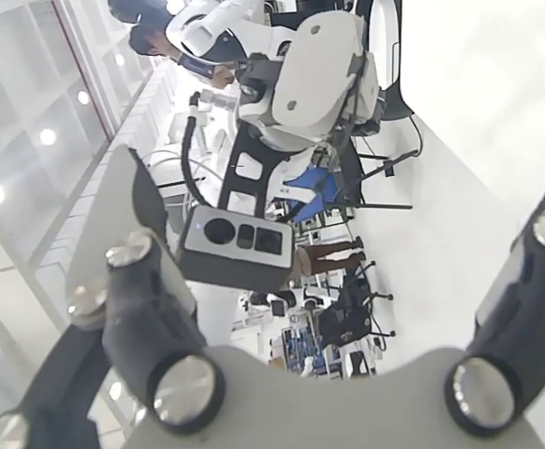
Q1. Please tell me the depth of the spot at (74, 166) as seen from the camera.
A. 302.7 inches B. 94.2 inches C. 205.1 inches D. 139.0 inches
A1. C

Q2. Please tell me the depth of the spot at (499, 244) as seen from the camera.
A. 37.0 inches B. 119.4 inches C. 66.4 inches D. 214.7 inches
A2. C

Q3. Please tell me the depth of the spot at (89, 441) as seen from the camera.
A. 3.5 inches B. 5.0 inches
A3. A

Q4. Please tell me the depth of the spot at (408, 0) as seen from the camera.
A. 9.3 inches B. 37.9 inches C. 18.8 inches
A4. C

